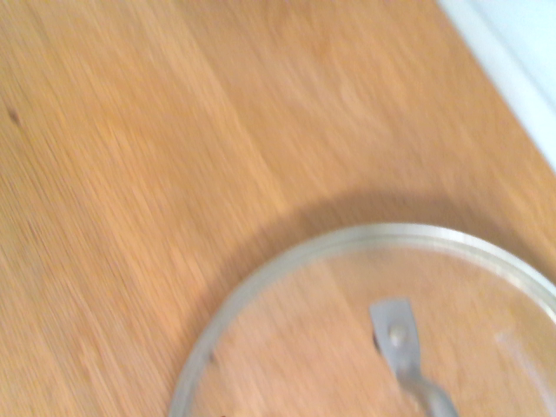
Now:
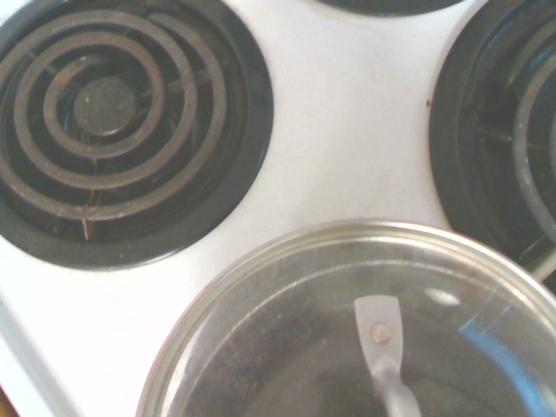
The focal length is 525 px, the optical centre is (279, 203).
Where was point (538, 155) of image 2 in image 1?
out of view
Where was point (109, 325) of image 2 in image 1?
out of view
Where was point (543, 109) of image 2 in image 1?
out of view
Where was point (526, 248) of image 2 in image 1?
out of view
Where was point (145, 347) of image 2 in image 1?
out of view
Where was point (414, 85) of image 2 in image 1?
out of view
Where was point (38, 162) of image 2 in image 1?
out of view
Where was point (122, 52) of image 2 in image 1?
out of view
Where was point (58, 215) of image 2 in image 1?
out of view
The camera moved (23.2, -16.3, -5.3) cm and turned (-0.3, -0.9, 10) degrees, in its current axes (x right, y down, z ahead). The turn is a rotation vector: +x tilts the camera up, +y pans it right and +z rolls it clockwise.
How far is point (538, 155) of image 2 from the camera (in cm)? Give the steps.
Match in image 1: out of view, so can't triangulate
Estimated depth ~ 28.5 cm
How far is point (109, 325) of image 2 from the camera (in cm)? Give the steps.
Match in image 1: out of view, so can't triangulate
Estimated depth ~ 28.5 cm
